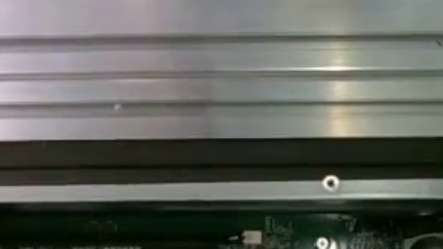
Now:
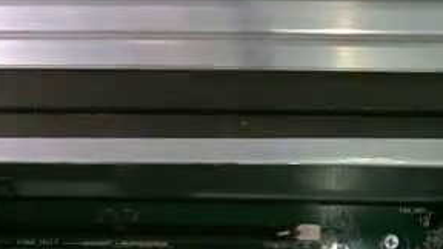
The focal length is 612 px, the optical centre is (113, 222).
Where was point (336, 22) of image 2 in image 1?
[281, 61]
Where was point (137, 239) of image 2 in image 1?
[116, 244]
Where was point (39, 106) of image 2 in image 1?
[29, 165]
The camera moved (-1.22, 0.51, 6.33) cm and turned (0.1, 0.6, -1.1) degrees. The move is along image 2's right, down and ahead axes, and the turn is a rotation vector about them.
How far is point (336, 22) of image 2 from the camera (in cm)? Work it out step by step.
Same point in image 1: (281, 61)
Lens distortion: small
Corrected for the turn = (281, 61) rotated by (-0.1, -0.6, 1.1) degrees = (277, 66)
Parallax in x = 277 - 336 = -59 px
Pixels from centre = 277 - 113 = 164 px
Depth = (focal length * move right - pixels from centre * move ahead) / parallax = (612 * (-1.22) - 164 * 6.33) / (-59) = (-746.64 - 1038.12) / (-59) = -1784.76 / (-59) = 30.3 cm
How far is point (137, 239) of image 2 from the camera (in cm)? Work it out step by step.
Same point in image 1: (116, 244)
Lens distortion: small
Corrected for the turn = (116, 244) rotated by (-0.1, -0.6, 1.1) degrees = (109, 245)
Parallax in x = 109 - 137 = -28 px
Pixels from centre = 109 - 113 = -4 px
Depth = (focal length * move right - pixels from centre * move ahead) / parallax = (612 * (-1.22) - (-4) * 6.33) / (-28) = (-746.64 - (-25.32)) / (-28) = -721.32 / (-28) = 25.8 cm
